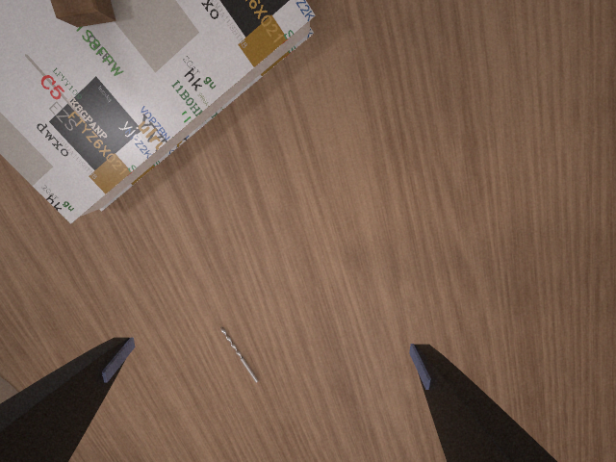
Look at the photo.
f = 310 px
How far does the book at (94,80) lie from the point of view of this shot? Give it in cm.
16.0

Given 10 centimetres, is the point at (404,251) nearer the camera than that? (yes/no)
No.

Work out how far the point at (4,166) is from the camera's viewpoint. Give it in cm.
20.3

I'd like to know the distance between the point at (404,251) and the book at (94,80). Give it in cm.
21.0

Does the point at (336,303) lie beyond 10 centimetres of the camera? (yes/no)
Yes.

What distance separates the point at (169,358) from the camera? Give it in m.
0.250

